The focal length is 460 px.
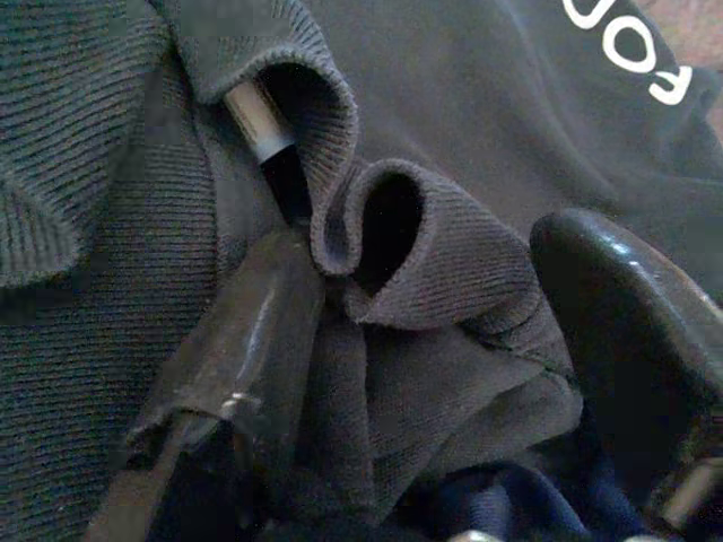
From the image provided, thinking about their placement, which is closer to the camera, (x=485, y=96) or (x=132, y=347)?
(x=132, y=347)

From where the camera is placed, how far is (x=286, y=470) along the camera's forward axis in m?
0.067

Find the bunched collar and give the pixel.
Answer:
(384,225)

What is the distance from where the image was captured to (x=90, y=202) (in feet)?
0.261

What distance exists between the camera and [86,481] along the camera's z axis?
7.2 cm

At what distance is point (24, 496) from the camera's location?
0.074 m

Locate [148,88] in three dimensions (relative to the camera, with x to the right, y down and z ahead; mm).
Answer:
(-39, -32, 84)

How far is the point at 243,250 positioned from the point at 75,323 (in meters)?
0.032

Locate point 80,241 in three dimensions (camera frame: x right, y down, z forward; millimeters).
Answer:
(-49, -4, 80)

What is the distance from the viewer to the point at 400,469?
9.5 centimetres

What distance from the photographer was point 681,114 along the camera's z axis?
230 mm

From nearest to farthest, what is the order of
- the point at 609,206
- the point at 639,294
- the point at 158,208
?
1. the point at 639,294
2. the point at 158,208
3. the point at 609,206

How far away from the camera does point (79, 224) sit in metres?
0.079

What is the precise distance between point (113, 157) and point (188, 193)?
0.045 feet

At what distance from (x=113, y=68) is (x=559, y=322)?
3.52 inches

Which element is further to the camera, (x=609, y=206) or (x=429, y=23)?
(x=609, y=206)

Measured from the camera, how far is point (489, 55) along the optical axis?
153mm

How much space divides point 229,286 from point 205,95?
0.039 m
